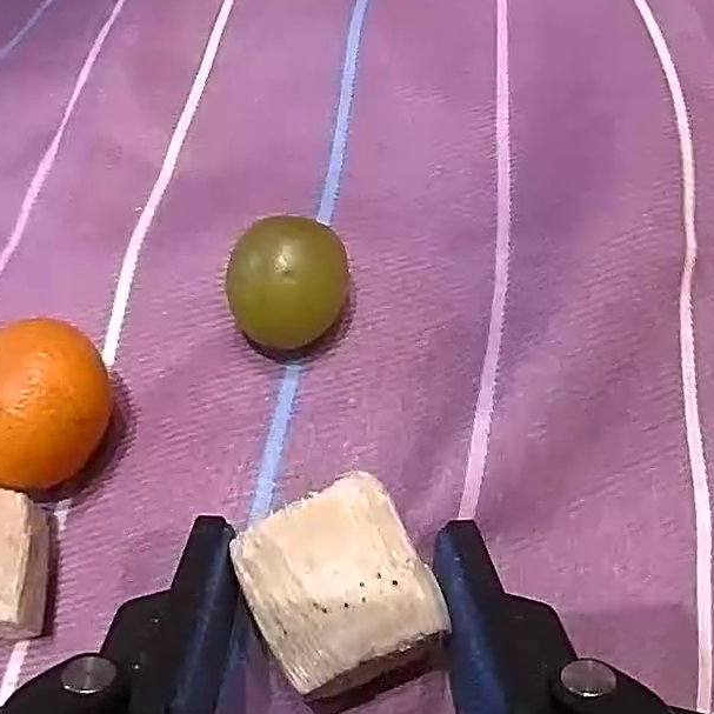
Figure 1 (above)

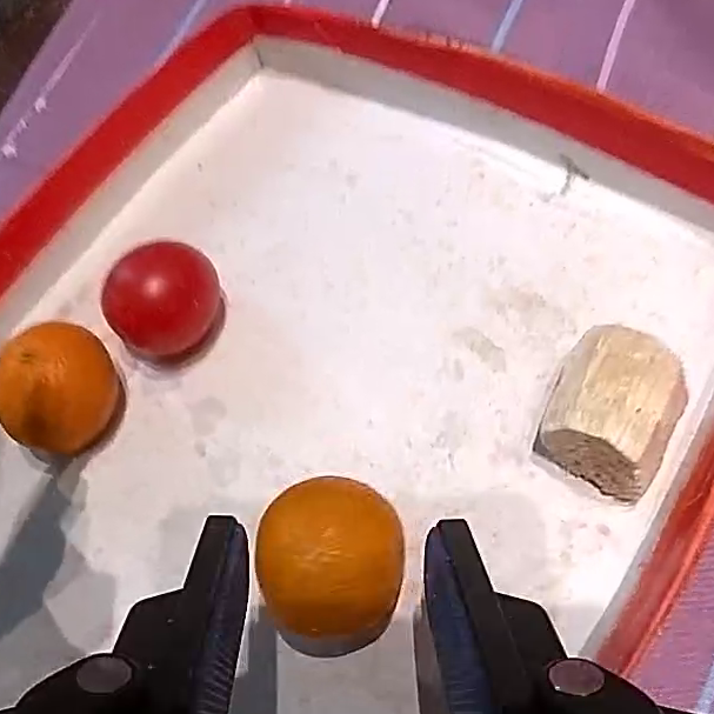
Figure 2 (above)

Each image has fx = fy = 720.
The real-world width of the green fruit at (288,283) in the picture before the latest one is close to 2.7 cm.
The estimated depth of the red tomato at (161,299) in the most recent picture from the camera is 18.5 cm.
